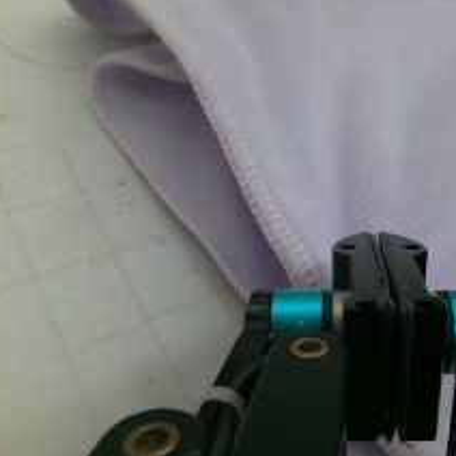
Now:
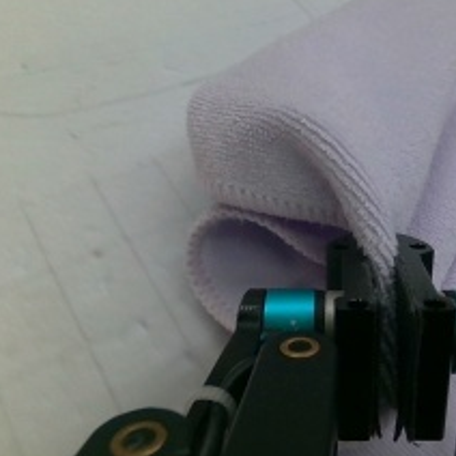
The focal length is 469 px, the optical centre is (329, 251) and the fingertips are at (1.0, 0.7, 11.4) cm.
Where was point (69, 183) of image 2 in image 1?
[97, 126]
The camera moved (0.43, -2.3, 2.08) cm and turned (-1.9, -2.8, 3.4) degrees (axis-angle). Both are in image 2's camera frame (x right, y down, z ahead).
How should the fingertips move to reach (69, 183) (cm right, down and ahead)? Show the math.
Match in image 1: (97, 126)
Lens distortion: small
With the camera's turn undone = (97, 126) rotated by (1.9, 2.8, -3.4) degrees = (116, 125)
Parallax in y = 125 − 183 = -58 px
Pixels from centre = 125 − 251 = -126 px
Depth = (focal length × move down − pixels from centre × move ahead) / parallax = (469 × (-2.3) − (-126) × 2.08) / (-58) = (-1078.7 − (-262.08)) / (-58) = -816.62 / (-58) = 14.1 cm
Right of the camera = (x − centre x) × depth / focal length = (69 − 329) × 14.1 / 469 = -7.8 cm
Down from the camera = (y − centre y) × depth / focal length = (183 − 251) × 14.1 / 469 = -2.0 cm
Offset = (right, down, depth) − fingertips = (-7.8, -2.0, 14.1) − (1.0, 0.7, 11.4) = (-8.8, -2.7, 2.7) cm
Would closing now pinch that exact spot? no
